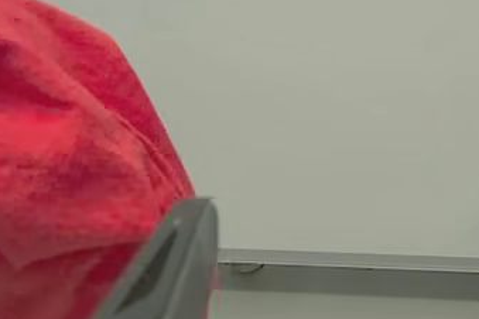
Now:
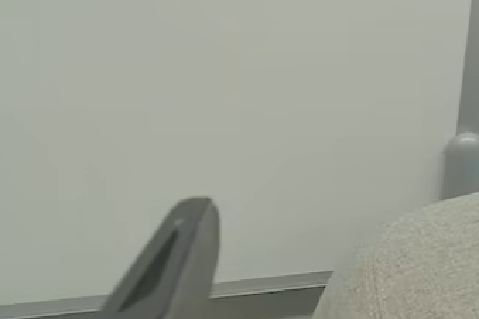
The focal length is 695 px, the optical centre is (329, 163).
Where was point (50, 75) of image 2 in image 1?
[381, 44]
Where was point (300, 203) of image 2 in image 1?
out of view
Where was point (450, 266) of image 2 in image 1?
out of view
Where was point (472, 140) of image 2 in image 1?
out of view
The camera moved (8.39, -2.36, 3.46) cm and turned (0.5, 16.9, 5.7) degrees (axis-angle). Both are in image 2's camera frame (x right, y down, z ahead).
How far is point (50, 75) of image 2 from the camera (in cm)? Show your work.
In image 1: (381, 44)
Lens distortion: small
Corrected for the turn = (381, 44) rotated by (-0.5, -16.9, -5.7) degrees = (162, 53)
Shift in x = 162 - 50 = 112 px
Pixels from centre = 162 - 329 = -167 px
Depth = (focal length * move right - pixels from centre * move ahead) / shift = (695 * 8.39 - (-167) * 3.46) / 112 = (5831.05 - (-577.82)) / 112 = 6408.87 / 112 = 57.2 cm
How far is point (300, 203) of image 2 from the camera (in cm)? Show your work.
In image 1: out of view, so can't triangulate
Estimated depth ~ 67.7 cm
